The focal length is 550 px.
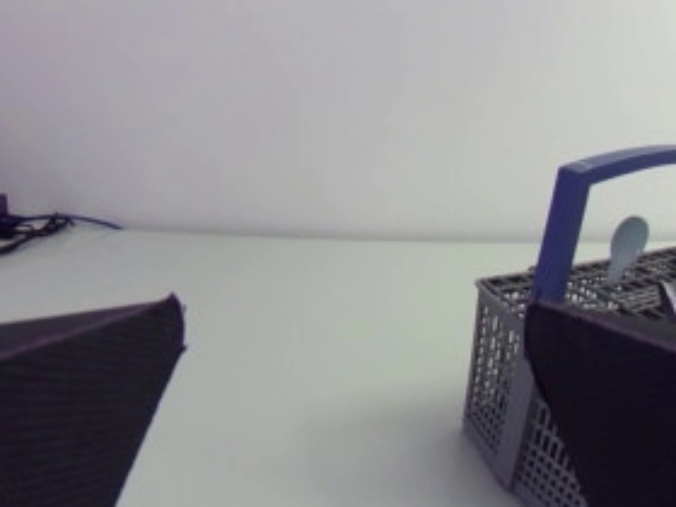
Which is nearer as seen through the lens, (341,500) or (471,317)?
(341,500)

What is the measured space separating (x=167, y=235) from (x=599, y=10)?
739 mm

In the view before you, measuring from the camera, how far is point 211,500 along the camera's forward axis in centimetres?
30.9

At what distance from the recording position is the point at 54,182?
2.594ft

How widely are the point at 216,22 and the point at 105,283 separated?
0.390 m

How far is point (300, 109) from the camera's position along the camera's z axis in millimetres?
757

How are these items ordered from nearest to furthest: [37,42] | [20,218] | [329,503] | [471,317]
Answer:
[329,503] → [471,317] → [37,42] → [20,218]

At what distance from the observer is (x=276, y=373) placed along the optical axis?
0.461 m

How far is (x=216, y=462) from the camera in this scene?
1.133ft

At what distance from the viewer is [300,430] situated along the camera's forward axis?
38.6 cm

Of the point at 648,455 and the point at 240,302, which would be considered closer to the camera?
the point at 648,455

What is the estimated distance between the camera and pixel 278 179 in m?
0.792

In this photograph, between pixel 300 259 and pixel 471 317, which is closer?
pixel 471 317

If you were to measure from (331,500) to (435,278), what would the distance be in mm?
396

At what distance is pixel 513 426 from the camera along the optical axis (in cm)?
30.7

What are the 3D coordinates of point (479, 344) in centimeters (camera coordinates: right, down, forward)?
(9.4, 6.2, 35.6)

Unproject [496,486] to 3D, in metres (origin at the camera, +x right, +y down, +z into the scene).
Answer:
(0.100, 0.155, 0.325)

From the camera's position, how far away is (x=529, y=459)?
0.968 ft

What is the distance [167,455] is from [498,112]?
64.1cm

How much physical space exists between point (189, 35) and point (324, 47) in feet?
0.646

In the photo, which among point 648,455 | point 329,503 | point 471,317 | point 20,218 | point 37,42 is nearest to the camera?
point 648,455

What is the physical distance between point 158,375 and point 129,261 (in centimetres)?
63.4

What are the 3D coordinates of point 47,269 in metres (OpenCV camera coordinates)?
(-0.373, 0.031, 0.636)
